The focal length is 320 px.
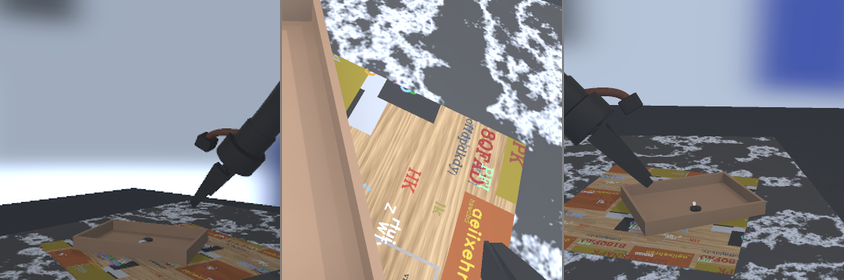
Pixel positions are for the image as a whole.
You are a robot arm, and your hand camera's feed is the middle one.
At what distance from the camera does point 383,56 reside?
275 mm

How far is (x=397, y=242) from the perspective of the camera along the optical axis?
0.199 meters

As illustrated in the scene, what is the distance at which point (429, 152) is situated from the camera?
0.240 m

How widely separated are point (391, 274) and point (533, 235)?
0.353 ft

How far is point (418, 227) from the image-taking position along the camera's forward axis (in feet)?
0.683

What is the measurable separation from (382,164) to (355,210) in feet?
0.156

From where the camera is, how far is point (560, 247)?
23.7cm

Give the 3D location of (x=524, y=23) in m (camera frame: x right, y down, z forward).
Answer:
(0.111, -0.128, 0.366)

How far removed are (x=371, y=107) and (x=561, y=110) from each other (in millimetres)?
181

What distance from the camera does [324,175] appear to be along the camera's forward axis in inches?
7.91

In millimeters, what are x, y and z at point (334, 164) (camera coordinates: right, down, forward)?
(-58, 16, 207)

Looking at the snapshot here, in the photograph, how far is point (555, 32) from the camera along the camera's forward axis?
376mm

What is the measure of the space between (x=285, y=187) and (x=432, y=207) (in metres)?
0.097

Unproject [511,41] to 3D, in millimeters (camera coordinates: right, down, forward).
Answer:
(91, -101, 342)

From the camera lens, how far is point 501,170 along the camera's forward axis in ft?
0.831

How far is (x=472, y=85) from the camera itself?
29.2cm
